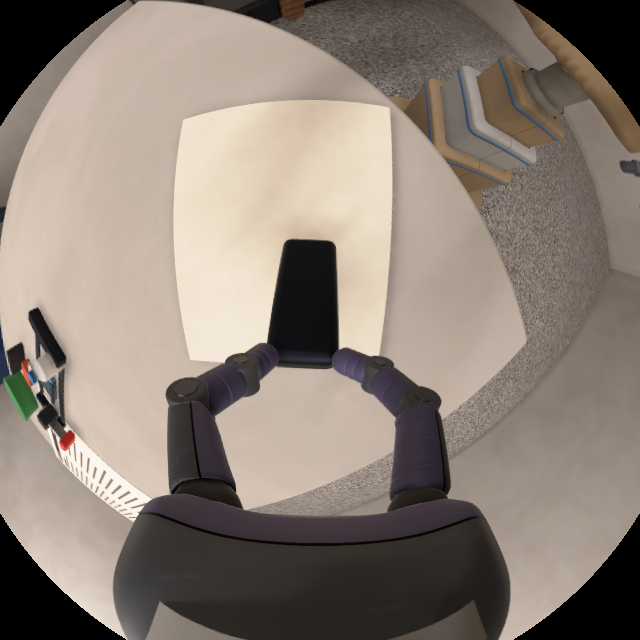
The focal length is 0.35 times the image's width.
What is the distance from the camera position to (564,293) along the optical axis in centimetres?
108.1

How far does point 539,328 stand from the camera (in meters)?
1.18

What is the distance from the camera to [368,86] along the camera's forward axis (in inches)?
7.23

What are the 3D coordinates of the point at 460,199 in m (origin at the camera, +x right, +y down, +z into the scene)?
(0.196, -0.168, 0.240)

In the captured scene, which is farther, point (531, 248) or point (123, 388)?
point (531, 248)

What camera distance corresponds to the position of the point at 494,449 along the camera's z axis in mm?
1320

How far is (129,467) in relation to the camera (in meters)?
0.47

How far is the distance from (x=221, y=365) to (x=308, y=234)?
7.60 inches

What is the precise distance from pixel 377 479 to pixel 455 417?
2.962 ft

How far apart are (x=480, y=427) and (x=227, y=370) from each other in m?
2.23

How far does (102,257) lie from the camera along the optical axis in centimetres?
25.0

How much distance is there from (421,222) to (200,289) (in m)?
0.30

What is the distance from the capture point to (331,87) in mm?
186

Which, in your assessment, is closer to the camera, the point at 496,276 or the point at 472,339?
the point at 496,276

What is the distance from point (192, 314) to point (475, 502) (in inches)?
87.30

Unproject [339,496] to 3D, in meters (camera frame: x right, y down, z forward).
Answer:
(0.192, 1.742, 1.743)

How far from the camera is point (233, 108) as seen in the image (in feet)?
0.60

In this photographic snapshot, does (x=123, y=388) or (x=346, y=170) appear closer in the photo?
(x=346, y=170)

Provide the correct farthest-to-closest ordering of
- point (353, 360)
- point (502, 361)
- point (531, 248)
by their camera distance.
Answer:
point (531, 248) > point (502, 361) > point (353, 360)

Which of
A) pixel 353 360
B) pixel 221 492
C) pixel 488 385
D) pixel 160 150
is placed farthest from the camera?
pixel 488 385

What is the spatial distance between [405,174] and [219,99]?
0.28 meters

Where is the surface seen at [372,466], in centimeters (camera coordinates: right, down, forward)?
(43.5, 121.4, 156.0)

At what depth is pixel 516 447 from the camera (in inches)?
45.65
